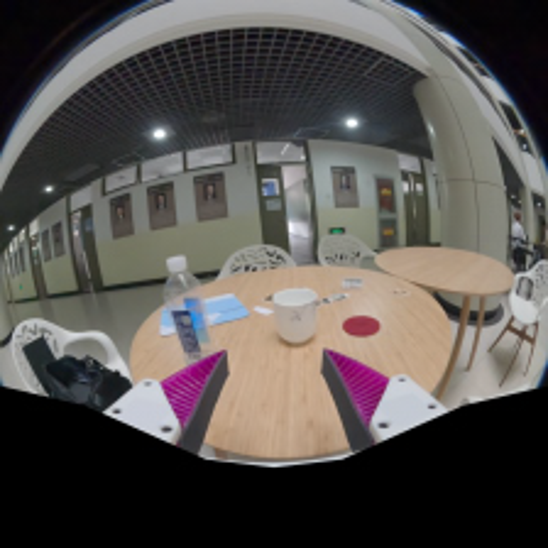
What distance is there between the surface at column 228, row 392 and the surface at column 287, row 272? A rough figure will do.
71 centimeters
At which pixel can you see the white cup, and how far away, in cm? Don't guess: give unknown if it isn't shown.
column 294, row 314, 38 centimeters
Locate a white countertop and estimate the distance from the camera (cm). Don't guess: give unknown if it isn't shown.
unknown
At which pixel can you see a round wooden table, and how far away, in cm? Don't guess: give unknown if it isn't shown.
column 270, row 392, 29 centimeters
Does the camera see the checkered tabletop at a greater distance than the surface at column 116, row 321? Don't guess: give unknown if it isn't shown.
unknown
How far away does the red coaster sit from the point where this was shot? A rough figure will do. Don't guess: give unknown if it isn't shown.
46 centimeters
